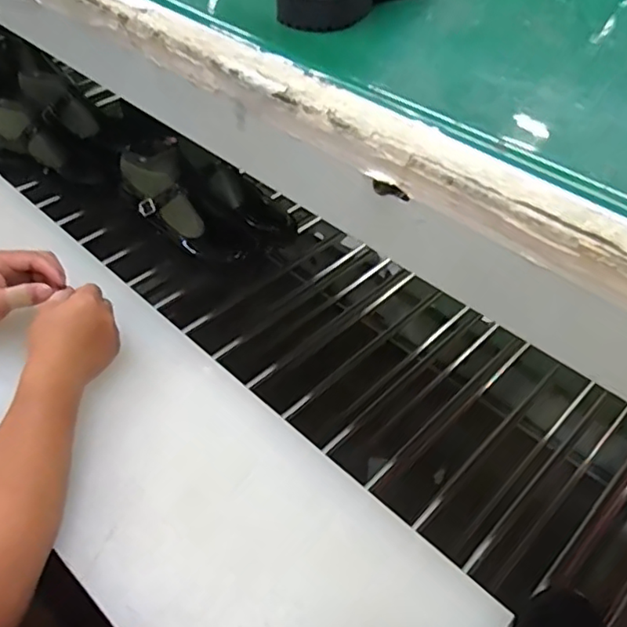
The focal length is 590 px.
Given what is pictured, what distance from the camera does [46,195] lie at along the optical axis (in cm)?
100.5

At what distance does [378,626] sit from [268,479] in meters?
0.166

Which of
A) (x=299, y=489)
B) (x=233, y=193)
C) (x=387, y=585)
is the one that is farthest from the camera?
(x=233, y=193)

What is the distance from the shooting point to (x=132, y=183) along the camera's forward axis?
0.845 meters

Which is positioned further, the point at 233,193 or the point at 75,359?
the point at 233,193

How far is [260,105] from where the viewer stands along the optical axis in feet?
1.461

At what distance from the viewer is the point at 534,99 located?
44.6cm

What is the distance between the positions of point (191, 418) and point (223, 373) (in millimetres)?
76

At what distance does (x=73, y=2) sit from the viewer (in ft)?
1.843

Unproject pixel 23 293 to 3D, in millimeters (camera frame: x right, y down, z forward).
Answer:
(-310, -20, 633)

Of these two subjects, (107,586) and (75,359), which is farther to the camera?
(75,359)

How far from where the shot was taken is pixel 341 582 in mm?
500

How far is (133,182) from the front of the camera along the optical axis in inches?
33.18

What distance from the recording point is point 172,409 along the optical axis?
0.603 meters

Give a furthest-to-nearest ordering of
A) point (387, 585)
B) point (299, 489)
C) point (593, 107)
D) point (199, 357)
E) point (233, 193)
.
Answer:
point (233, 193)
point (199, 357)
point (299, 489)
point (387, 585)
point (593, 107)

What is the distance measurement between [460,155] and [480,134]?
0.039 meters

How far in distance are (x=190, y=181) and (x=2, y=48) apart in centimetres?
59.6

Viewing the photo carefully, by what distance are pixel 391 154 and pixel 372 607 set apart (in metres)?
0.368

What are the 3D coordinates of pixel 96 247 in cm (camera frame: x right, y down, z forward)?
(-32.8, -9.7, 90.2)

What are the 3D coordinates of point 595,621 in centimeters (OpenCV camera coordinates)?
(22.7, 24.9, 45.6)

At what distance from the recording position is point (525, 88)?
461mm

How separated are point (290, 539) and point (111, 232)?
0.585 metres

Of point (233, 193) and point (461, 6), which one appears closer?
point (461, 6)
